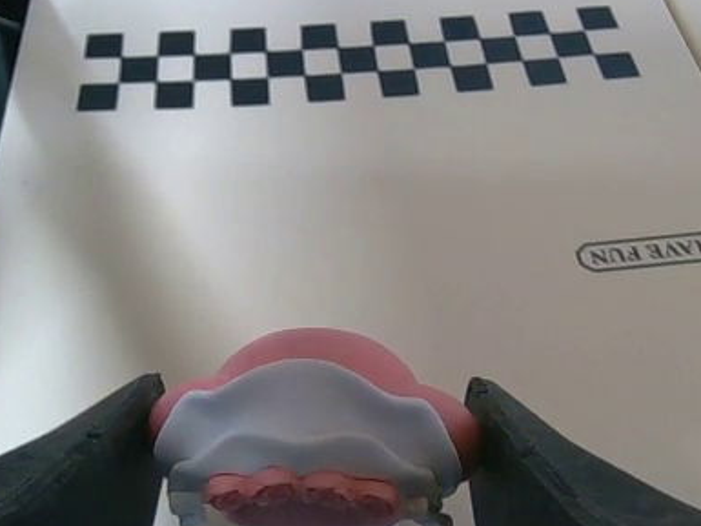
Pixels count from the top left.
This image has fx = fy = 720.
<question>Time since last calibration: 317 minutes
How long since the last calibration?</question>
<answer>It has been 317 minutes since the last calibration.</answer>
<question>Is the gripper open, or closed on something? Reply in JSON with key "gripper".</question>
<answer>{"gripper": "closed on something"}</answer>
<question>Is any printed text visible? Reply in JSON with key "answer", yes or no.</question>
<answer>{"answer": "yes"}</answer>
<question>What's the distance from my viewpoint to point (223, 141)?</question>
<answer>It's about 8.8 inches away.</answer>
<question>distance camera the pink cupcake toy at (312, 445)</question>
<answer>4.1 inches.</answer>
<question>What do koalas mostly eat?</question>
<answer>Koalas mostly eat eucalyptus leaves.</answer>
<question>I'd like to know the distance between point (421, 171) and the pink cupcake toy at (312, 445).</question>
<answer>approx 5.0 inches</answer>
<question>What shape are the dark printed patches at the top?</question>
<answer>The dark patches are roughly square.</answer>
